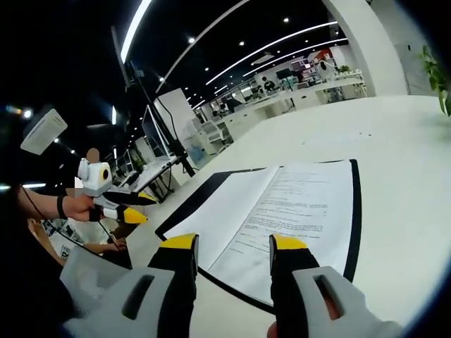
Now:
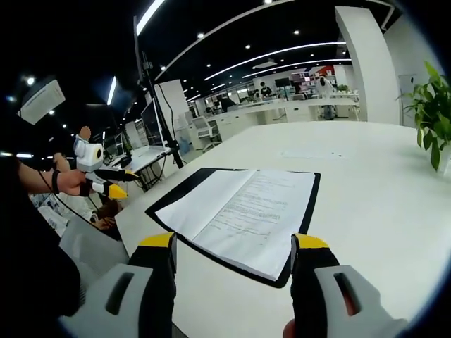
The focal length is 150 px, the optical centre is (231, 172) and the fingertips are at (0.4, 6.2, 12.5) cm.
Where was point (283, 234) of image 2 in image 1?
[334, 252]
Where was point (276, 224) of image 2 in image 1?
[319, 238]
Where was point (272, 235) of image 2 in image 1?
[319, 256]
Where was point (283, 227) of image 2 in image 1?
[332, 243]
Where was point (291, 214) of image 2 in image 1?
[336, 220]
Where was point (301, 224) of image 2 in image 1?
[351, 232]
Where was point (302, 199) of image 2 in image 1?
[345, 197]
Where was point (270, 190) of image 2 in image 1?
[302, 190]
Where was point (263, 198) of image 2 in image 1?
[296, 203]
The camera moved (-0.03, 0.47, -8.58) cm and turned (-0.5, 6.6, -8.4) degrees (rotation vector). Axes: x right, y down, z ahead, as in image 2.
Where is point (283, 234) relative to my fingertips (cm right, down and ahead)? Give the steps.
Same point in image 1: (334, 252)
Lens distortion: too large to triangulate
Depth by eye ≈ 23.2 cm
Right of the camera ≈ 9.1 cm
Down from the camera ≈ 10.8 cm
From the fingertips = (right, down, depth) - fingertips = (9.1, 10.8, 23.2) - (0.4, 6.2, 12.5) = (8.7, 4.6, 10.7) cm
Between the fingers? no
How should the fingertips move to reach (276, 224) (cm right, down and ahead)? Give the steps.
Same point in image 1: (319, 238)
Lens distortion: too large to triangulate
Depth by eye ≈ 26.0 cm
Right of the camera ≈ 8.5 cm
Down from the camera ≈ 9.8 cm
From the fingertips = (right, down, depth) - fingertips = (8.5, 9.8, 26.0) - (0.4, 6.2, 12.5) = (8.1, 3.6, 13.5) cm
Between the fingers? no
